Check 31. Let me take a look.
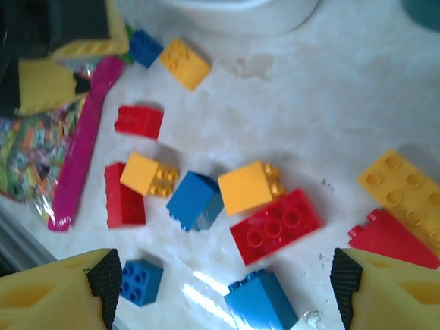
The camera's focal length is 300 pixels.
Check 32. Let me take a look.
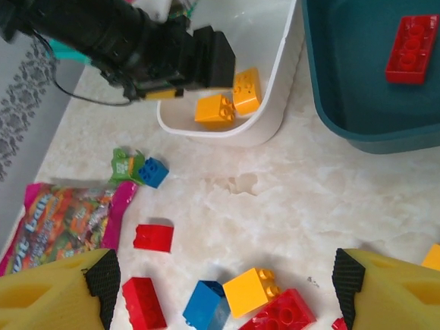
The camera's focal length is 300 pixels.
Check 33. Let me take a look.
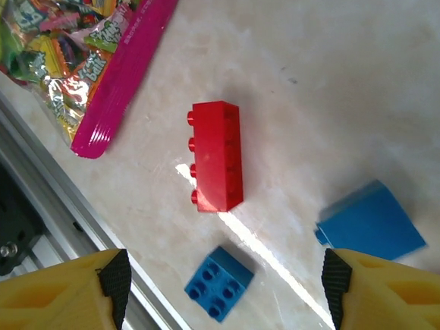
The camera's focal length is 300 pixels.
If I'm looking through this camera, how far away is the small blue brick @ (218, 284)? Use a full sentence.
Looking through the camera, the small blue brick @ (218, 284) is about 18.4 centimetres away.
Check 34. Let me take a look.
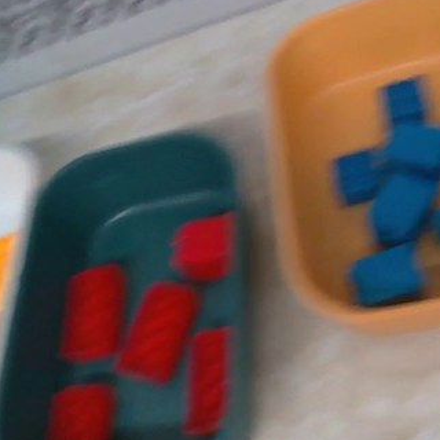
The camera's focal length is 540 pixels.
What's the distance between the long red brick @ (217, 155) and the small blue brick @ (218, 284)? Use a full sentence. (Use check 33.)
The real-world distance between the long red brick @ (217, 155) and the small blue brick @ (218, 284) is approximately 8.1 centimetres.
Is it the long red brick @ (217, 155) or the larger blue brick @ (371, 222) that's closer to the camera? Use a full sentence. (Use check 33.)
Of the long red brick @ (217, 155) and the larger blue brick @ (371, 222), the camera is closer to the larger blue brick.
